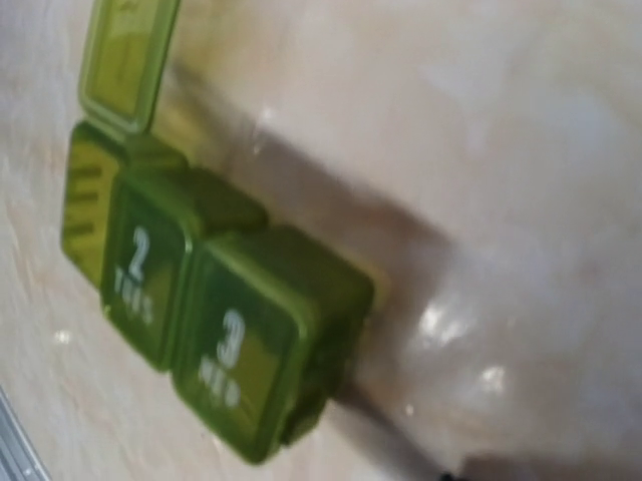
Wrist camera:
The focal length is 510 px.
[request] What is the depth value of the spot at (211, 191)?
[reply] About 10.5 centimetres.
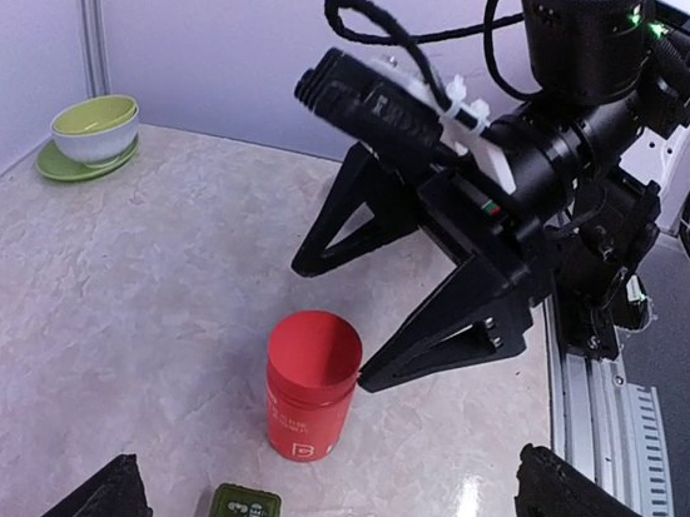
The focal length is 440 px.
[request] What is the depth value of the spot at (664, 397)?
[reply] About 35.1 centimetres.
